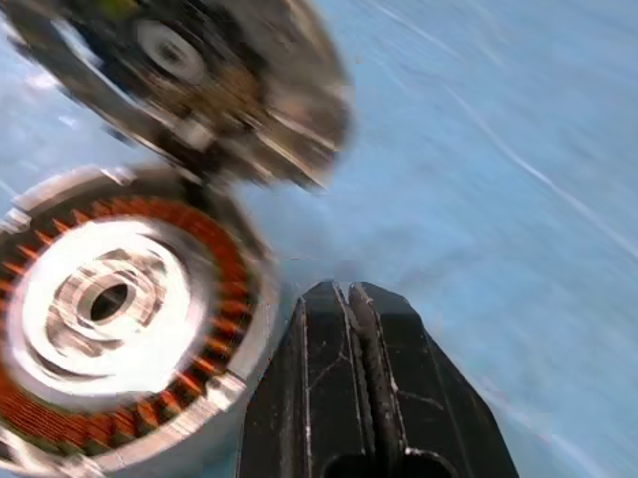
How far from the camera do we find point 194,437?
0.421 feet

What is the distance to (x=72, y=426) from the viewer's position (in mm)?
127

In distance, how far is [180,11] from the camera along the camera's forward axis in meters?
0.117

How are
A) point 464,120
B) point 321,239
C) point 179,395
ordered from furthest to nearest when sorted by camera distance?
point 464,120 > point 321,239 > point 179,395

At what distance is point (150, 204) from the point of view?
0.160 metres

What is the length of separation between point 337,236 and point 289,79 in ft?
0.254

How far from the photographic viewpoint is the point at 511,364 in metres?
0.159

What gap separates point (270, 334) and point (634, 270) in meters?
0.119

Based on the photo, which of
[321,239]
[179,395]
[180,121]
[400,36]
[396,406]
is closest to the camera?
[396,406]

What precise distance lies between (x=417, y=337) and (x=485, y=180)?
139 mm

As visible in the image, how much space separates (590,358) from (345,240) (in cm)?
8.2

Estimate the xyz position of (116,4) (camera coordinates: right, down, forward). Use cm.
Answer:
(-4.8, -5.5, 12.4)

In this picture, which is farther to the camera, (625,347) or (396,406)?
(625,347)

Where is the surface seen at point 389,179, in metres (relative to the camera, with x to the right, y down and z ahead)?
(0.026, -0.023, 0.206)

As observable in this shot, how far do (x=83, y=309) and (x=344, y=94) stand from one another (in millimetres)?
90

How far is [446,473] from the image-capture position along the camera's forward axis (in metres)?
0.059

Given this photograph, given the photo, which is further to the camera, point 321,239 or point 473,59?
point 473,59

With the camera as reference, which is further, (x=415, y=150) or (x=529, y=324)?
(x=415, y=150)

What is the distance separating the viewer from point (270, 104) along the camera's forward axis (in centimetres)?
13.4

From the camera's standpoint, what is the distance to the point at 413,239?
188 millimetres

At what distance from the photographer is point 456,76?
0.793 ft

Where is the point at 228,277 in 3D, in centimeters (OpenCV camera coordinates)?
(-2.5, 1.0, 14.6)

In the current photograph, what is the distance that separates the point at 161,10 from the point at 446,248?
116mm
